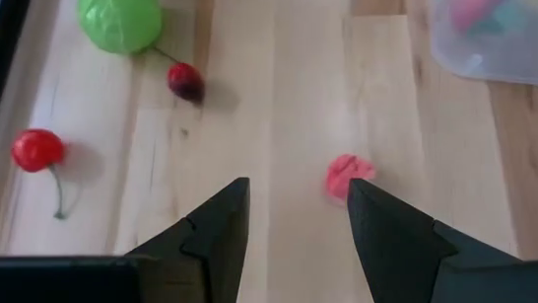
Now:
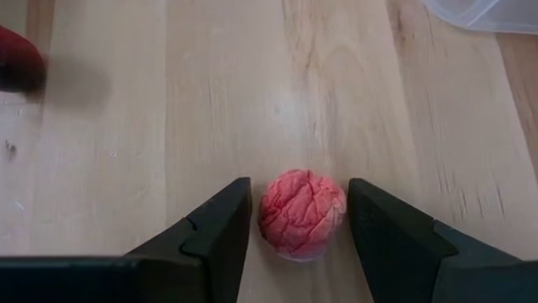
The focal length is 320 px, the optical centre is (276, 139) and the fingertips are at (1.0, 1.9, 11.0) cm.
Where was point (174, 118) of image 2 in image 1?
[276, 121]
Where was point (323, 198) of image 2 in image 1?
[362, 170]
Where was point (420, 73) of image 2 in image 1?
[430, 103]
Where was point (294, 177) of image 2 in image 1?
[346, 158]
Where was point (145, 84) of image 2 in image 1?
[259, 100]
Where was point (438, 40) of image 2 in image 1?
[445, 83]
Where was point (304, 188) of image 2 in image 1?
[352, 164]
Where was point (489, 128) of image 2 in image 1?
[475, 141]
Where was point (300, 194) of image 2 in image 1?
[349, 166]
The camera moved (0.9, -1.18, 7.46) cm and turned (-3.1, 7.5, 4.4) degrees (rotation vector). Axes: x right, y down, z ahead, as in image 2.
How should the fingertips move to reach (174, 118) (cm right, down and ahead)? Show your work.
In image 1: (276, 121)
Lens distortion: small
Without the rotation = (276, 121) rotated by (3.1, -7.5, -4.4) degrees = (232, 105)
Parallax in x = 232 - 174 = 58 px
Pixels from centre = 232 - 276 = -44 px
Depth = (focal length * move right - pixels from centre * move ahead) / parallax = (320 * 0.9 - (-44) * 7.46) / 58 = (288 - (-328.24)) / 58 = 616.24 / 58 = 10.6 cm
Right of the camera = (x - centre x) * depth / focal length = (174 - 276) * 10.6 / 320 = -3.4 cm
Down from the camera = (y - centre y) * depth / focal length = (118 - 139) * 10.6 / 320 = -0.7 cm
Offset = (right, down, depth) - fingertips = (-3.4, -0.7, 10.6) - (1.0, 1.9, 11.0) = (-4.4, -2.6, -0.4) cm
Between the fingers? no
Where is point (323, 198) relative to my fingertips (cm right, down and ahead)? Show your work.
In image 1: (362, 170)
Lens distortion: small
Without the rotation = (362, 170) rotated by (3.1, -7.5, -4.4) degrees = (320, 147)
Parallax in y = 147 - 198 = -51 px
Pixels from centre = 147 - 139 = 8 px
Depth = (focal length * move down - pixels from centre * move ahead) / parallax = (320 * (-1.18) - 8 * 7.46) / (-51) = (-377.6 - 59.68) / (-51) = -437.28 / (-51) = 8.6 cm
Right of the camera = (x - centre x) * depth / focal length = (323 - 276) * 8.6 / 320 = 1.3 cm
Down from the camera = (y - centre y) * depth / focal length = (198 - 139) * 8.6 / 320 = 1.6 cm
Offset = (right, down, depth) - fingertips = (1.3, 1.6, 8.6) - (1.0, 1.9, 11.0) = (0.3, -0.3, -2.4) cm
Between the fingers? maybe
